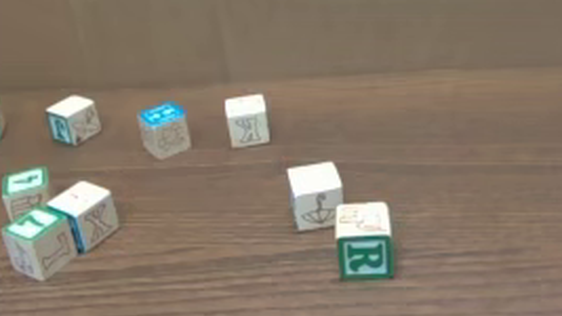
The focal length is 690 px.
**Question:** From this vantage point, how far off is the small white-sided wooden cube at (316, 182)? I need it in millimetres. Just the number.
**Answer:** 419

**Question:** From this vantage point, how far off is the teal-lettered cube at (363, 220)? I need it in millimetres. Just the number.
**Answer:** 378

**Question:** how far away is the small white-sided wooden cube at (316, 182) from the teal-lettered cube at (363, 220)
I need it in millimetres. Just the number.
**Answer:** 50

**Question:** Looking at the picture, what's the actual width of the teal-lettered cube at (363, 220)? I need it in millimetres. Just the number.
**Answer:** 29

